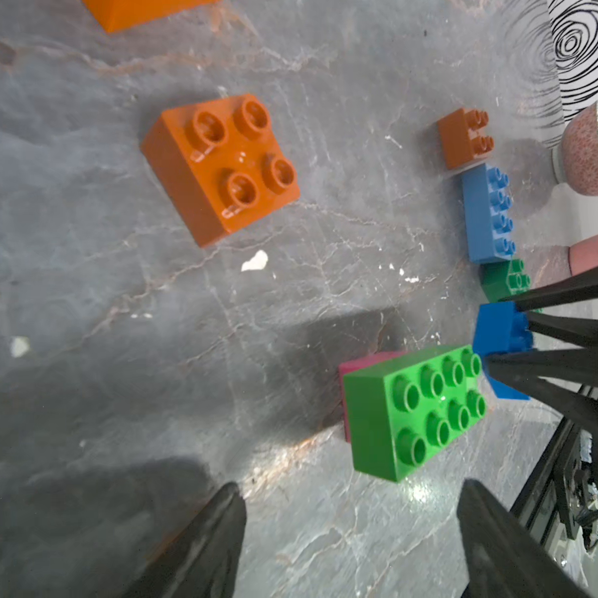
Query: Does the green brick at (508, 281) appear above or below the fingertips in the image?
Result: The green brick at (508, 281) appears above the fingertips in the image.
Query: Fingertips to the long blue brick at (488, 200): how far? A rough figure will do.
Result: The fingertips are 8 inches from the long blue brick at (488, 200).
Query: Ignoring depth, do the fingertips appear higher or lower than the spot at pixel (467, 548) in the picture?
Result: The fingertips are higher in the picture.
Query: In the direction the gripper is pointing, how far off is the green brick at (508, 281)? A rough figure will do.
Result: Looks like 6 inches.
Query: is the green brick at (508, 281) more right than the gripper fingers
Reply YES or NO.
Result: YES
